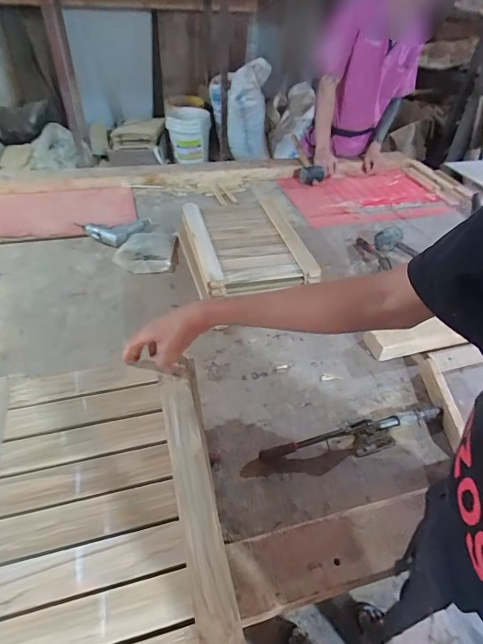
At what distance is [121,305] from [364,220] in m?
0.939

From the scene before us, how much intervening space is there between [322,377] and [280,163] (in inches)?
45.33

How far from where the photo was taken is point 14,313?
3.338 feet

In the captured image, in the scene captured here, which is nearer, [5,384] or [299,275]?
[5,384]

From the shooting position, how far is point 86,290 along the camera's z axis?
1.090 metres

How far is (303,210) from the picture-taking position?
157.7 cm

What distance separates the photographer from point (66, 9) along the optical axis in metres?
2.158

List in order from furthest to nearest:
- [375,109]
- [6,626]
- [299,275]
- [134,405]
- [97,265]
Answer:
[375,109] → [97,265] → [299,275] → [134,405] → [6,626]

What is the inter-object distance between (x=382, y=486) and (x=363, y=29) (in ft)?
5.142

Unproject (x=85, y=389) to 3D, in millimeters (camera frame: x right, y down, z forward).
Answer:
(-237, 102, 595)

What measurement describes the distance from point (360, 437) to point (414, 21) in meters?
1.588

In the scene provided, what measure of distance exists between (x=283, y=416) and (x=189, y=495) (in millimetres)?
357

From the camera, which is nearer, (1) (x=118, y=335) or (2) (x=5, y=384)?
(2) (x=5, y=384)

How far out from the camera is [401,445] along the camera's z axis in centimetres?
77.9

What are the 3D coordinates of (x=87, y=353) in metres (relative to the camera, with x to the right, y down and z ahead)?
(-0.364, 0.074, 0.929)

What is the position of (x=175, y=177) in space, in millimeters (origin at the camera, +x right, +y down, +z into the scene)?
(-273, -594, 1617)

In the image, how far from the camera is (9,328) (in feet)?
3.203

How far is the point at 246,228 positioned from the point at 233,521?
83.4 cm

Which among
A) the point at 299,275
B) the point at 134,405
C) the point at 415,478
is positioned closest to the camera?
the point at 134,405

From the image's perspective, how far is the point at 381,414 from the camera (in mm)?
841

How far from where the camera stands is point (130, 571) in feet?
1.425

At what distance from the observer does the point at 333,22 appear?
140.1cm

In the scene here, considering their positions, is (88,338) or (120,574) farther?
(88,338)
